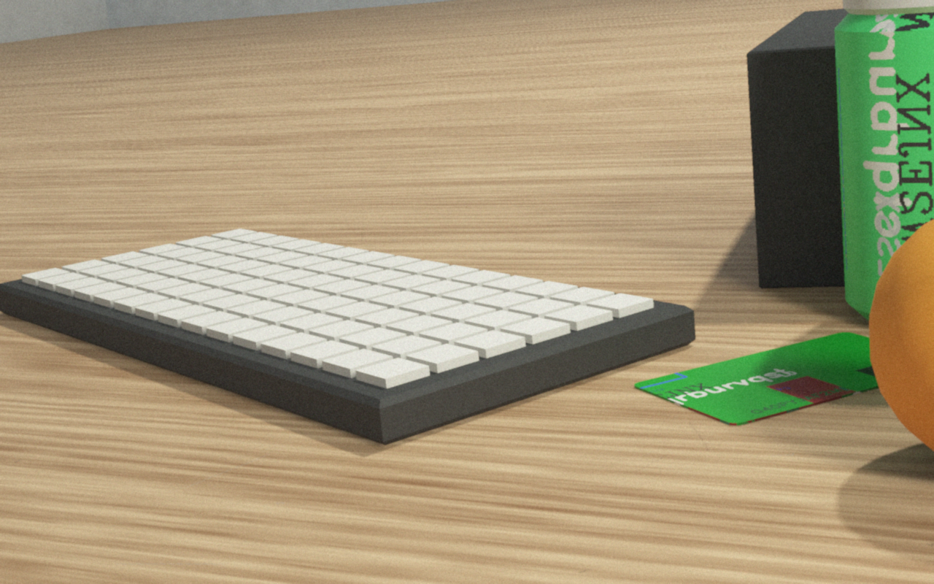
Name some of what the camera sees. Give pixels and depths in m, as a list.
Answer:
- card [772,379]: 0.459 m

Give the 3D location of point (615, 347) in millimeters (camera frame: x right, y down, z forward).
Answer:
(48, 18, 486)

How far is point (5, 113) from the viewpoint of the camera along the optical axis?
71.41 inches

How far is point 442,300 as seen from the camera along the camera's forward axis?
535 mm

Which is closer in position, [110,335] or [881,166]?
[881,166]

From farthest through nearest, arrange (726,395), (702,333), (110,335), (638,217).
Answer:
1. (638,217)
2. (110,335)
3. (702,333)
4. (726,395)

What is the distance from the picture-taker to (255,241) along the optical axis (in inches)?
27.14

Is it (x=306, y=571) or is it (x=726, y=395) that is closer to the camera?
(x=306, y=571)

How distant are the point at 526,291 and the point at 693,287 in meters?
0.088

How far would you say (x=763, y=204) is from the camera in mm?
569

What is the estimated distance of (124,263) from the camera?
2.188ft

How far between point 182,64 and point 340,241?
1.807 meters

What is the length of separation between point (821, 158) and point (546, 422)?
182mm

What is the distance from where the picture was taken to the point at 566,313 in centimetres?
49.9

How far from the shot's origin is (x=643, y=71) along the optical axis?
1.536m

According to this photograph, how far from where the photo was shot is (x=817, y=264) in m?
0.569

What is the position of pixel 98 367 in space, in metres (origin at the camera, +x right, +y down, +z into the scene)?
(-0.137, 0.028, 0.557)

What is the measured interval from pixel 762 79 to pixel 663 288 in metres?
0.091
